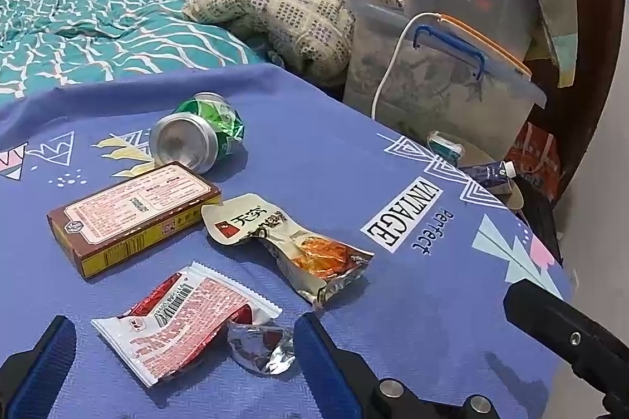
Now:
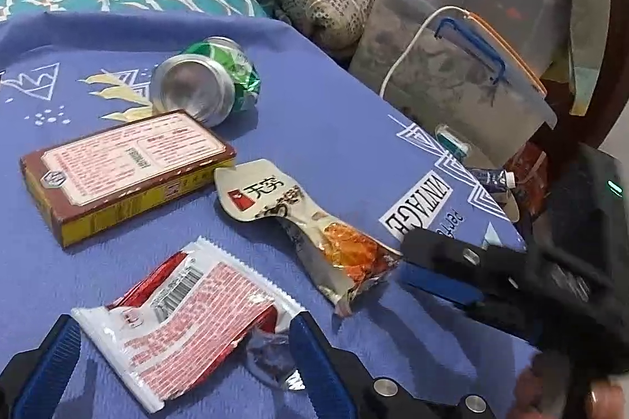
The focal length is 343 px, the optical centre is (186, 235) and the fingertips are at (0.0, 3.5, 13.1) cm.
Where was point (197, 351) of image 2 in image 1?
[187, 344]
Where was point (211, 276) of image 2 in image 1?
[199, 288]
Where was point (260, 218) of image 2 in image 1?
[243, 241]
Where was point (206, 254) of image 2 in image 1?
[196, 273]
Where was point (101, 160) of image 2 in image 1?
[109, 209]
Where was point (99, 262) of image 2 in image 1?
[114, 287]
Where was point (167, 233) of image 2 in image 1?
[167, 262]
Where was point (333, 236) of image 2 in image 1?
[308, 248]
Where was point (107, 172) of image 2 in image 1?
[115, 218]
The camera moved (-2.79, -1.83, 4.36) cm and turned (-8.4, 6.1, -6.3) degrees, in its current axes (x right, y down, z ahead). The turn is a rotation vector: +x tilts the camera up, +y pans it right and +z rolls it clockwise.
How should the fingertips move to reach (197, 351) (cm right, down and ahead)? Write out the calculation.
Same point in image 1: (187, 344)
Lens distortion: small
Corrected for the turn = (187, 344) rotated by (8.4, -6.1, 6.3) degrees = (142, 289)
Shift in y = 289 - 351 = -62 px
Pixels from centre = 289 - 235 = 54 px
Depth = (focal length * move down - pixels from centre * move ahead) / shift = (343 * (-1.83) - 54 * 4.36) / (-62) = (-627.69 - 235.44) / (-62) = -863.13 / (-62) = 13.9 cm
Right of the camera ≈ 0.4 cm
Down from the camera ≈ 4.9 cm
Offset = (right, down, depth) - fingertips = (0.4, 4.9, 13.9) - (0.0, 3.5, 13.1) = (0.4, 1.4, 0.8) cm
Between the fingers? maybe
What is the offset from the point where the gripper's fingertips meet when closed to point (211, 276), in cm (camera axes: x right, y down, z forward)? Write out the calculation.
Same point in image 1: (199, 288)
Lens distortion: small
Corrected for the turn = (199, 288) rotated by (8.4, -6.1, 6.3) degrees = (159, 237)
Shift in x = 159 - 211 = -52 px
Pixels from centre = 159 - 186 = -27 px
Depth = (focal length * move right - pixels from centre * move ahead) / shift = (343 * (-2.79) - (-27) * 4.36) / (-52) = (-956.97 - (-117.72)) / (-52) = -839.25 / (-52) = 16.1 cm
Right of the camera = (x - centre x) * depth / focal length = (211 - 186) * 16.1 / 343 = 1.2 cm
Down from the camera = (y - centre y) * depth / focal length = (276 - 235) * 16.1 / 343 = 1.9 cm
Offset = (right, down, depth) - fingertips = (1.2, 1.9, 16.1) - (0.0, 3.5, 13.1) = (1.2, -1.6, 3.0) cm
Between the fingers? no
